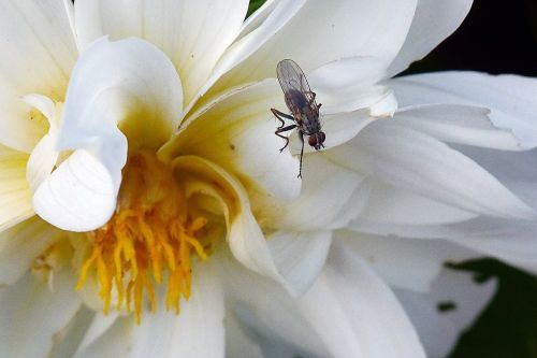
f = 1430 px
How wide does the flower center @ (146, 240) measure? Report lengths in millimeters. 11 millimeters.
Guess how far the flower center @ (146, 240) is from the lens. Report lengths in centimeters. 13 centimeters.
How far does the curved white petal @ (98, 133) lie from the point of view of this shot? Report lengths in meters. 0.11 meters.
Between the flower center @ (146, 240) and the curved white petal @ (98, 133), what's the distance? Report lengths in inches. 1 inch.
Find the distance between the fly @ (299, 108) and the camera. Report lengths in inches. 5 inches.
